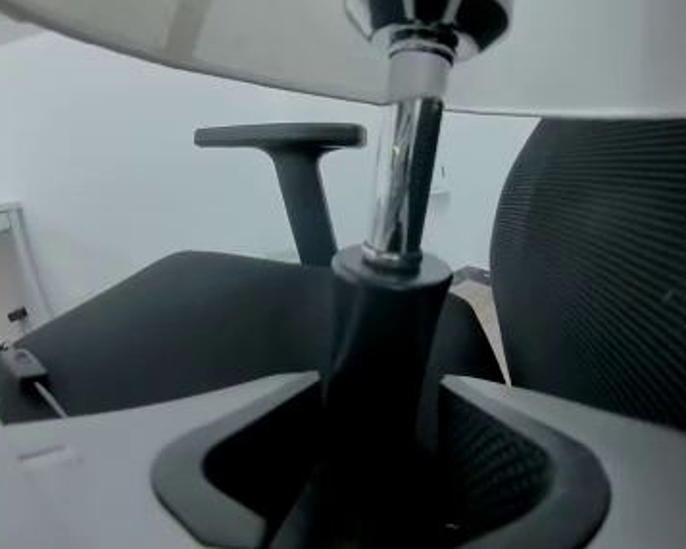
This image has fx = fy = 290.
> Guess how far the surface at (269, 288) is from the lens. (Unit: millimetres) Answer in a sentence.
The range from the camera to the surface at (269, 288) is 313 mm.
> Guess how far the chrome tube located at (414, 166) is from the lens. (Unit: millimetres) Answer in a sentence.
The range from the camera to the chrome tube located at (414, 166) is 75 mm.
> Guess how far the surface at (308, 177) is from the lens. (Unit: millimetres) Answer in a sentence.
The range from the camera to the surface at (308, 177) is 350 mm.
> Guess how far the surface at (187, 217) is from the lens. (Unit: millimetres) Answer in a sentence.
The range from the camera to the surface at (187, 217) is 921 mm.
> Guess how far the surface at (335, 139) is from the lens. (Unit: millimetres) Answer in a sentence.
The range from the camera to the surface at (335, 139) is 310 mm.
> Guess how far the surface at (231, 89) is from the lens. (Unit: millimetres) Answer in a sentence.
The range from the camera to the surface at (231, 89) is 856 mm.
